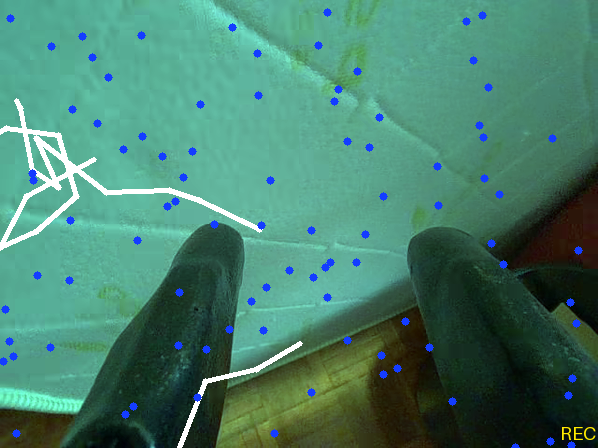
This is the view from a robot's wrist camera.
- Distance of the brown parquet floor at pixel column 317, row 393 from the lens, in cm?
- Around 67.1 centimeters.
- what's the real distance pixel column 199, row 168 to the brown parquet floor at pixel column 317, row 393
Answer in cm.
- Around 60.6 centimeters.
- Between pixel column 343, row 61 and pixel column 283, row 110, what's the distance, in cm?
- Around 3.1 centimeters.
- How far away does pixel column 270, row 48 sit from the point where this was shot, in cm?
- Around 13.5 centimeters.
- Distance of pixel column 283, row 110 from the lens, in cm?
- Around 16.1 centimeters.
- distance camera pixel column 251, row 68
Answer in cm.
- Around 13.9 centimeters.
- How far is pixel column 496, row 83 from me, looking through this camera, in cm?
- Around 20.2 centimeters.
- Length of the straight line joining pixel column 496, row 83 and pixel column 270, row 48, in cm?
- Around 13.6 centimeters.
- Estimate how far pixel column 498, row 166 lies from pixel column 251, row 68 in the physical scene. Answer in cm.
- Around 23.5 centimeters.
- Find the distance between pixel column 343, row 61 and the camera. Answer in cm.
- Around 15.2 centimeters.
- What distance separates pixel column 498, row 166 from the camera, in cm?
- Around 29.4 centimeters.
